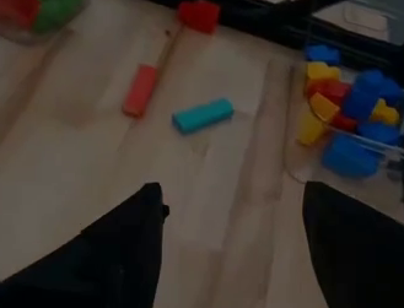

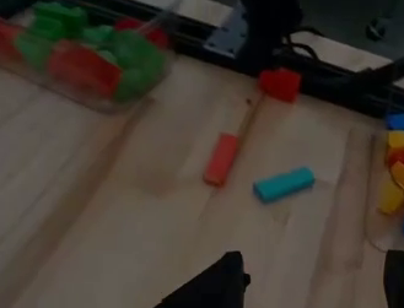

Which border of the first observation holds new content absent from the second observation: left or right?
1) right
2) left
1)

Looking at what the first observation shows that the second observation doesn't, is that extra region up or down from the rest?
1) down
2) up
1)

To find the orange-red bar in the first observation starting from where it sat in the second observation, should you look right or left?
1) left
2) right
1)

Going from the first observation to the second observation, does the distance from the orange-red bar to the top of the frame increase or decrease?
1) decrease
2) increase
2)

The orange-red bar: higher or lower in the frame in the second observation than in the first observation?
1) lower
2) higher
1)

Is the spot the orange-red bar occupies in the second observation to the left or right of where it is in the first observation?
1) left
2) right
2)

